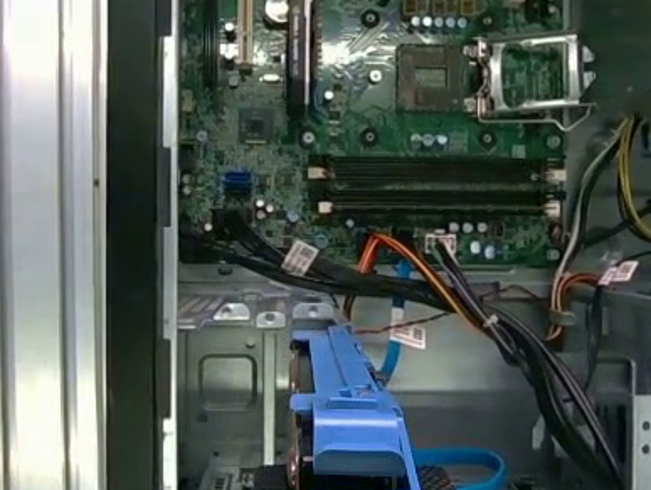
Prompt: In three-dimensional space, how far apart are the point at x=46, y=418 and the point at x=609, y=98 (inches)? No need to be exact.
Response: roughly 16 inches

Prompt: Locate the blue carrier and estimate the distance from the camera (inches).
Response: x=360, y=477, 5 inches

